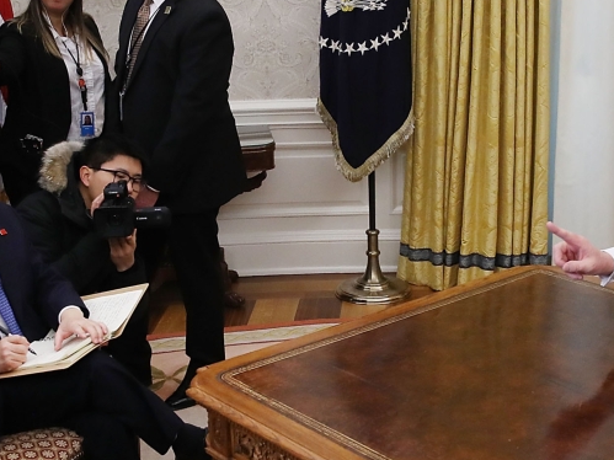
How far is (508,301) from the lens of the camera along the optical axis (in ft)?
7.98

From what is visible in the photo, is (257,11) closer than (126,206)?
No

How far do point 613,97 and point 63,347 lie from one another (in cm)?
296

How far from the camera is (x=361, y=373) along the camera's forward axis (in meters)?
2.06

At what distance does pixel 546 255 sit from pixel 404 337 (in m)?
2.59

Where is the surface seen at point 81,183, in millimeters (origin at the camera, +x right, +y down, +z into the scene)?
(-679, -140, 3043)

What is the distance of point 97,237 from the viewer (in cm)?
296

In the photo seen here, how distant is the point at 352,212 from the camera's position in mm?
5039

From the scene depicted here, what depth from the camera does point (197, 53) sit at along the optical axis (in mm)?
3332

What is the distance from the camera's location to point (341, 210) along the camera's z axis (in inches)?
198

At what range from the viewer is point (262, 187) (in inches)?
197

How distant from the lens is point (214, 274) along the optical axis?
354cm

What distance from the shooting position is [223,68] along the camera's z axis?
340cm

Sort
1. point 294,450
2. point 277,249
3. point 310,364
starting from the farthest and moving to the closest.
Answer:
1. point 277,249
2. point 310,364
3. point 294,450

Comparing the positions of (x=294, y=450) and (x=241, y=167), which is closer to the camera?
(x=294, y=450)

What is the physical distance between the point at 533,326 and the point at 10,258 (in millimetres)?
1311

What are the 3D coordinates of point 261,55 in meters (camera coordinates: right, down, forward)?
(-0.22, -0.84, 4.85)

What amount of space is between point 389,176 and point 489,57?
808 millimetres

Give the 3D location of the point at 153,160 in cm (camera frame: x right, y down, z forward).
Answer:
(-51, -23, 336)

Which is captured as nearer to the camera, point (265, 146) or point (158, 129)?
point (158, 129)

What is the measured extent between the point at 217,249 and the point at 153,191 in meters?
0.70

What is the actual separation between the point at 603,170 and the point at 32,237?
2721 mm

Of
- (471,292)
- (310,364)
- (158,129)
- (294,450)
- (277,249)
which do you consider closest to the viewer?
(294,450)
